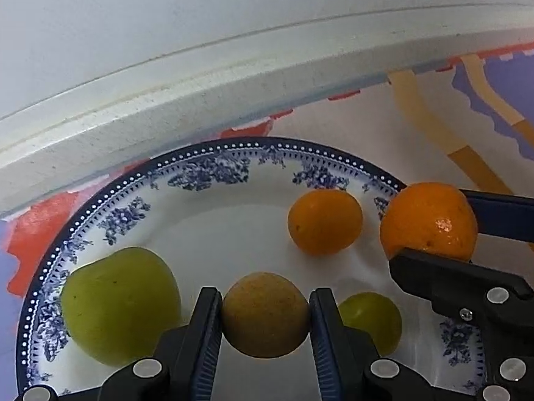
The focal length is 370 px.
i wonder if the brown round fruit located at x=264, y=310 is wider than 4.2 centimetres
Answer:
no
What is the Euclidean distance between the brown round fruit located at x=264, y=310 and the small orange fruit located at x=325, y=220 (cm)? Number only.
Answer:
7.2
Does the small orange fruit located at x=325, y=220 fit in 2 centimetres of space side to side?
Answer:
no
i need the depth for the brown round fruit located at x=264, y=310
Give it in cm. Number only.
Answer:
10.3
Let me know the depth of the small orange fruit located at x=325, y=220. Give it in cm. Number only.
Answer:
16.6
